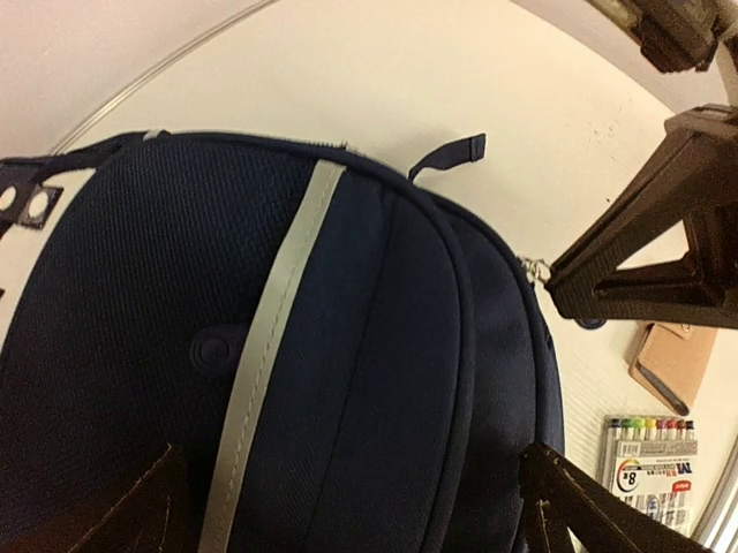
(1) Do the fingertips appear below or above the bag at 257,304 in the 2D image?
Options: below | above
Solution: below
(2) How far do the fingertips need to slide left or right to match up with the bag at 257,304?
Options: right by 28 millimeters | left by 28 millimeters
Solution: left by 28 millimeters
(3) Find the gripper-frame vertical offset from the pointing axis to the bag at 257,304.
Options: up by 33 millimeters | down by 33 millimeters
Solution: up by 33 millimeters
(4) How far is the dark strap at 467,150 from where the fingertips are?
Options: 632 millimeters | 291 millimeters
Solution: 291 millimeters
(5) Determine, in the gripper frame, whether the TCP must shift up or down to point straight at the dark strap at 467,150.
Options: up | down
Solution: up
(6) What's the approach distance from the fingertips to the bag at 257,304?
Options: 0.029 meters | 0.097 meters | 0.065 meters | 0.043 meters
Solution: 0.029 meters
